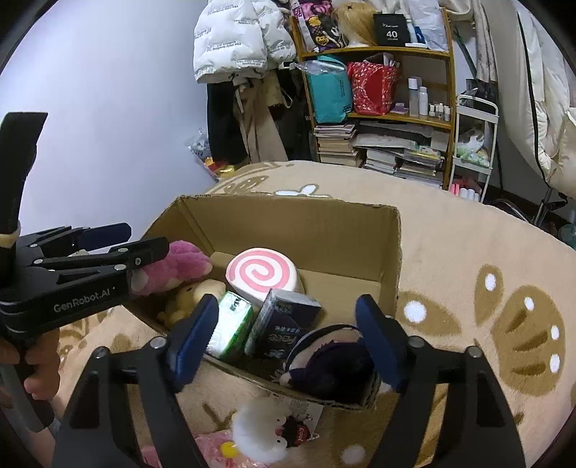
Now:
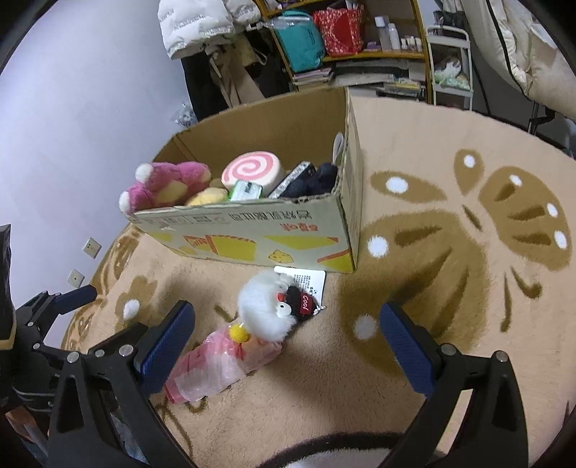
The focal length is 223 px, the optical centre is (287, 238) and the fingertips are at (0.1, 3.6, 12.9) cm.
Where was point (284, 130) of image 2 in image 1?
[309, 235]
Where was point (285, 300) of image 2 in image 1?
[282, 434]
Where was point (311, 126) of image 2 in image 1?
[340, 240]
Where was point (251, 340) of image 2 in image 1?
[242, 457]
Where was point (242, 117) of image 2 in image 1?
[263, 206]
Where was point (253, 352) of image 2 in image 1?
[243, 465]
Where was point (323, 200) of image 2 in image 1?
[353, 411]
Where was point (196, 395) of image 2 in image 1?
out of view
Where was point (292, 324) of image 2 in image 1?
[285, 454]
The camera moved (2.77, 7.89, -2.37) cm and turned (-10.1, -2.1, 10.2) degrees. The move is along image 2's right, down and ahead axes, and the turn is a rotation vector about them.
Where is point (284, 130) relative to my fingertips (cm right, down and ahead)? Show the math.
Match in image 1: (309, 235)
Lens distortion: too large to triangulate
Depth ≈ 23.6 cm
Right of the camera ≈ -0.3 cm
Down from the camera ≈ -12.5 cm
Offset = (right, down, depth) - fingertips = (-0.3, -12.5, 23.6) - (0.1, 3.6, 12.9) = (-0.4, -16.1, 10.7) cm
Between the fingers? no
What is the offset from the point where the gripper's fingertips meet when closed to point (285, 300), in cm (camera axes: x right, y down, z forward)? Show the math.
Match in image 1: (282, 434)
Lens distortion: too large to triangulate
Depth ≈ 17.1 cm
Right of the camera ≈ -0.1 cm
Down from the camera ≈ 4.9 cm
Offset = (right, down, depth) - fingertips = (-0.1, 4.9, 17.1) - (0.1, 3.6, 12.9) = (-0.2, 1.3, 4.2) cm
Between the fingers? no
